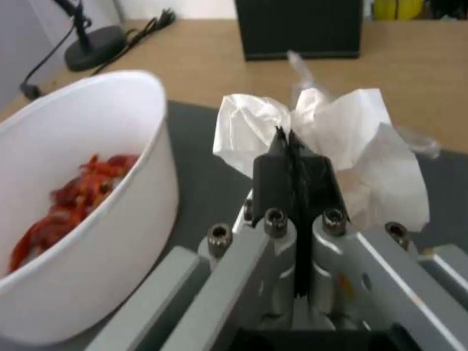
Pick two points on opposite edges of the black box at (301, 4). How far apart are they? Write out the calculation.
Actual size ≈ 19.8 cm
Opposite edges: (235, 6), (362, 3)
Size in pixels = sqrt((362 - 235)^2 + (6 - 3)^2) = 127 px
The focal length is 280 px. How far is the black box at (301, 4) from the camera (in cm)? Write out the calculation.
Depth = focal length * actual size / size in pixels = 280 * 19.8 / 127 = 43.7 cm
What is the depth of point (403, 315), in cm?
6.6
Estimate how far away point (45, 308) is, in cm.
20.2
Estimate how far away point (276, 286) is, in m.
0.088
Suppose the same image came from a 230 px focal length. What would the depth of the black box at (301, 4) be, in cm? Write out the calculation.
Depth = focal length * actual size / size in pixels = 230 * 19.8 / 127 = 35.9 cm
